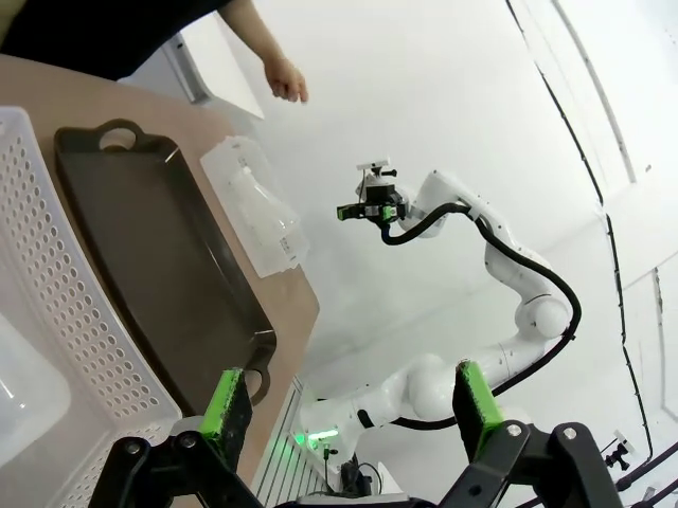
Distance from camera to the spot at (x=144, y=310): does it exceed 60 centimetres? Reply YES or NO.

NO

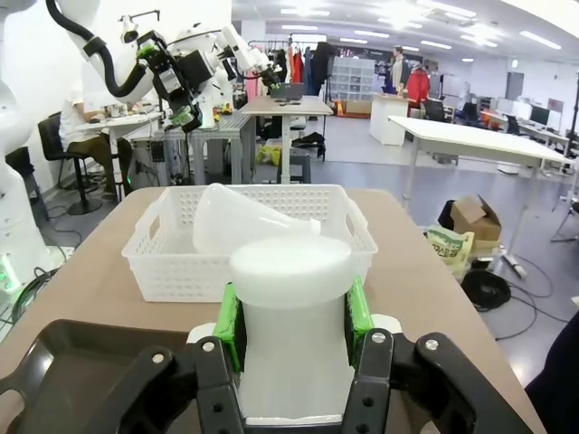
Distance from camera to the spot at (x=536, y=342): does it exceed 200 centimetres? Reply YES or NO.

NO

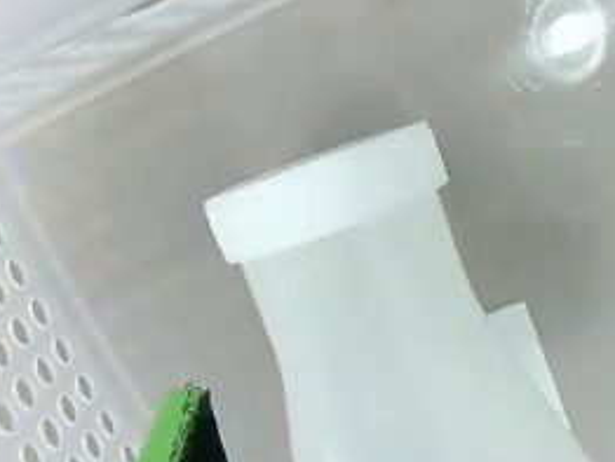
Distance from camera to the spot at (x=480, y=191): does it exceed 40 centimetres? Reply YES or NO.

NO

